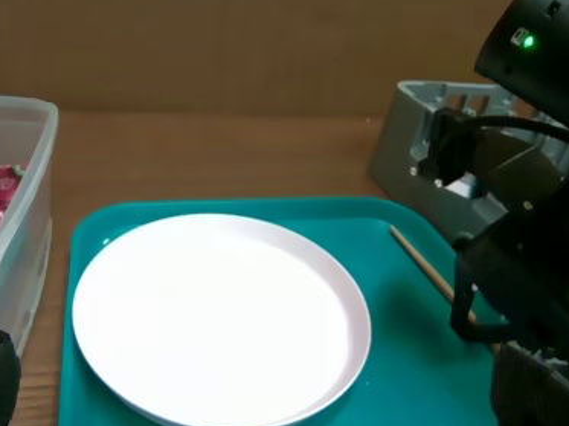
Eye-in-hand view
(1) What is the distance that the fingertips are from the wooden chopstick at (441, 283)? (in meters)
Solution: 0.34 m from the fingertips.
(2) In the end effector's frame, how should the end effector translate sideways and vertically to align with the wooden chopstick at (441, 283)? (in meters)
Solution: Go 0.15 m right and 0.17 m down.
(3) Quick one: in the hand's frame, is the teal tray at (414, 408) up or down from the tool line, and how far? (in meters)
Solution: You'd move 0.18 m down.
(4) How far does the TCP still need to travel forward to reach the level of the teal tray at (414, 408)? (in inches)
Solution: I'd say 5 in.
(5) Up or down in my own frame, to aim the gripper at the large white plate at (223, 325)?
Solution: Go down.
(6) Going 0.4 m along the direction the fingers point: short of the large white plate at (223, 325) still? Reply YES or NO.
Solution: NO.
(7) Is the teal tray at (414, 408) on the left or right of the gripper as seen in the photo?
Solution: Right, as far as I can tell.
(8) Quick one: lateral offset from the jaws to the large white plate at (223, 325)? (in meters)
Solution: That's 0.02 m left.
